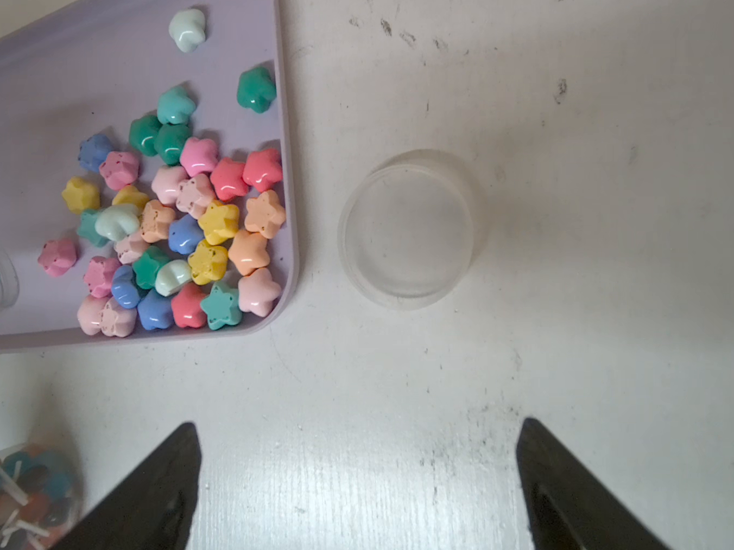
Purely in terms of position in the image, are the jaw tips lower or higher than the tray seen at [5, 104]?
lower
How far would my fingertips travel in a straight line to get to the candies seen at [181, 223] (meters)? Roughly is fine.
approximately 0.17 m
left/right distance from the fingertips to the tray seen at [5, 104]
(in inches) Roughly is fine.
11 in left
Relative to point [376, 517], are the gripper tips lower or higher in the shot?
higher
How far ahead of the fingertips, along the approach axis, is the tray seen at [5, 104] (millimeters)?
approximately 246 mm
